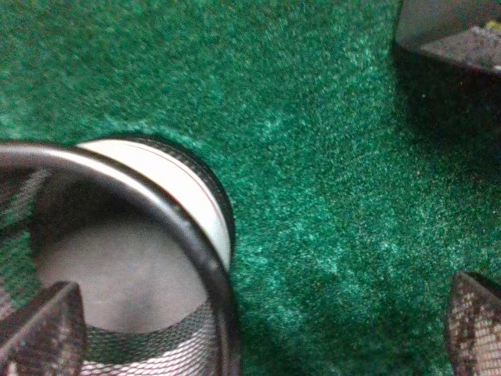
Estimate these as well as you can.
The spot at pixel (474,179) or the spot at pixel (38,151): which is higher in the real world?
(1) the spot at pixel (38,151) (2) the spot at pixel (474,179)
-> (1)
